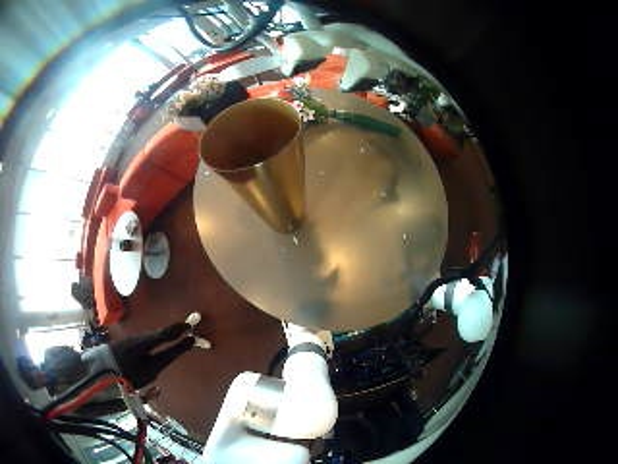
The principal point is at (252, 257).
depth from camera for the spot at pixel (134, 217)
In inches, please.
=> In camera coordinates, the spot at pixel (134, 217) has a depth of 45.4 inches.
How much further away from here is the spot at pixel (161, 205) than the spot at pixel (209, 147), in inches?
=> Subtracting the depth of the spot at pixel (209, 147) from that of the spot at pixel (161, 205) gives 53.7 inches.
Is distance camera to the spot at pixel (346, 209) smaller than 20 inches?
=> Yes
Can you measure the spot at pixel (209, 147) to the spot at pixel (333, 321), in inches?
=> The distance separating the spot at pixel (209, 147) and the spot at pixel (333, 321) is roughly 16.8 inches.
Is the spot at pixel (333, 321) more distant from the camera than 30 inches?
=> No
